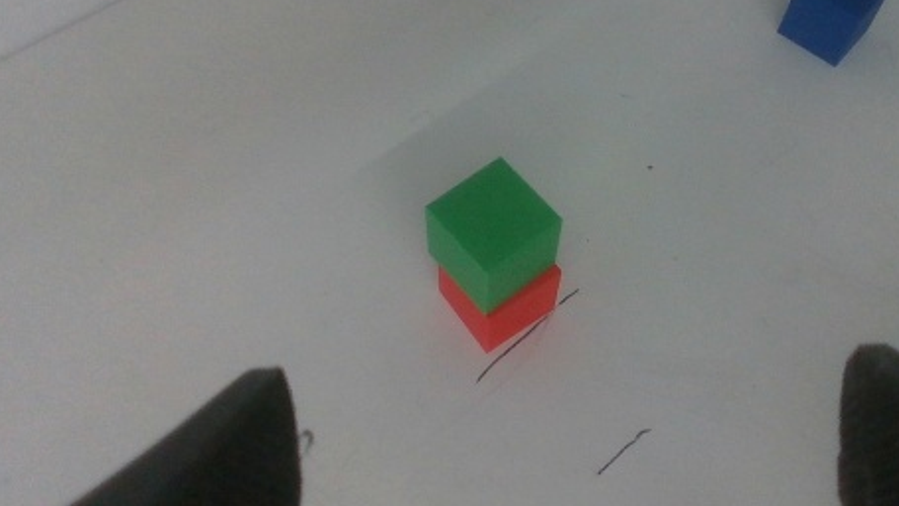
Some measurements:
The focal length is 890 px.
Is the green cube left or right of the gripper, and by how much? Approximately 2.8 cm left.
how far is the green cube in front of gripper along the direction its pointing Approx. 29.1 cm.
